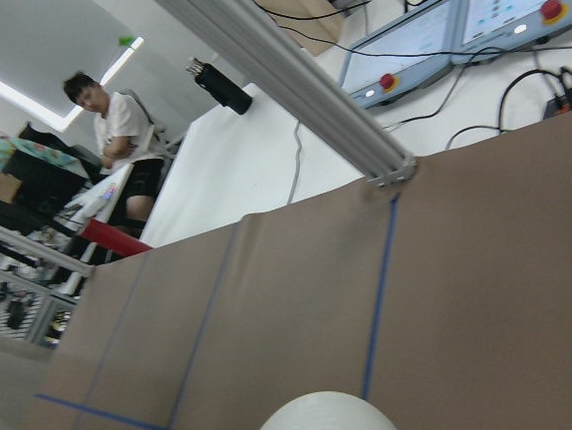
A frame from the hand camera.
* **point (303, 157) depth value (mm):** 1088
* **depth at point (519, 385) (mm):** 402
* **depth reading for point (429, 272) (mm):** 532
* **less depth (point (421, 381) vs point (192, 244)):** point (421, 381)
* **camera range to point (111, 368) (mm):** 1046
